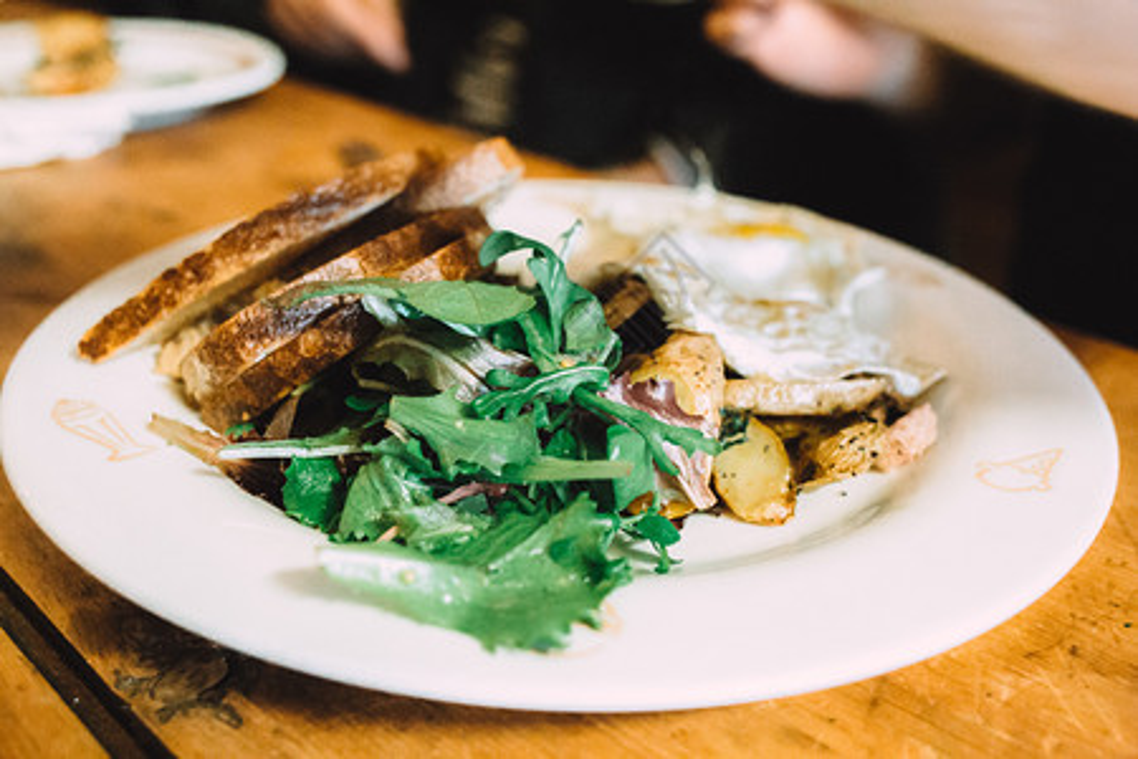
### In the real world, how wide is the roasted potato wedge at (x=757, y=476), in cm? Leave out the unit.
2.5

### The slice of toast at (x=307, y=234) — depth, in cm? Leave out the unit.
35.2

